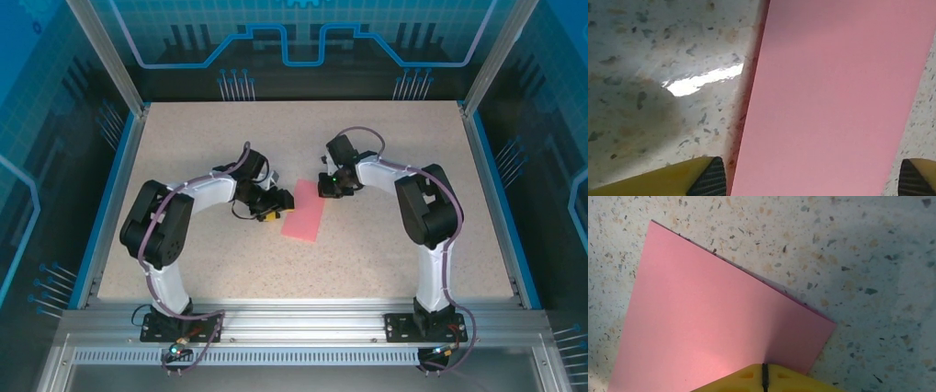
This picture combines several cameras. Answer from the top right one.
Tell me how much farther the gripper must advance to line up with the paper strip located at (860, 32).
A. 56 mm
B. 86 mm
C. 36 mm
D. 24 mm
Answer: A
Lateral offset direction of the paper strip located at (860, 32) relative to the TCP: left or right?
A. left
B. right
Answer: B
